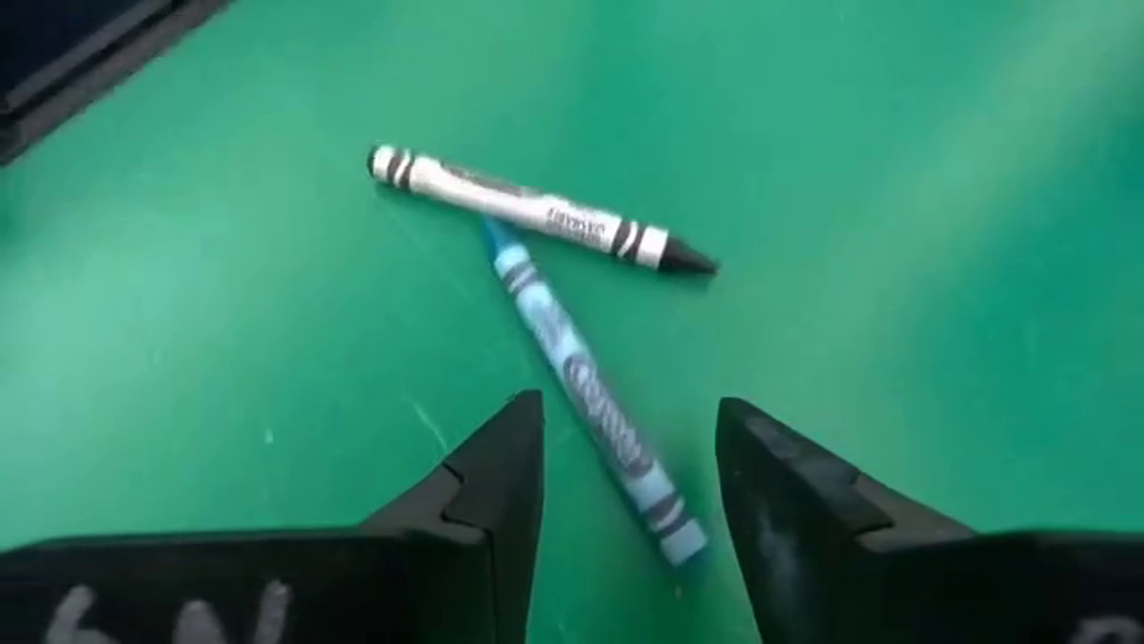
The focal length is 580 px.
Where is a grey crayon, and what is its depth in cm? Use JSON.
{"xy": [535, 211], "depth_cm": 14.3}
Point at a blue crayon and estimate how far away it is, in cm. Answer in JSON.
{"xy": [590, 398], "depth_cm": 12.3}
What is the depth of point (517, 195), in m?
0.14
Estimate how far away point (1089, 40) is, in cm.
17.9
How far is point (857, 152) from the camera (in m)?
0.16
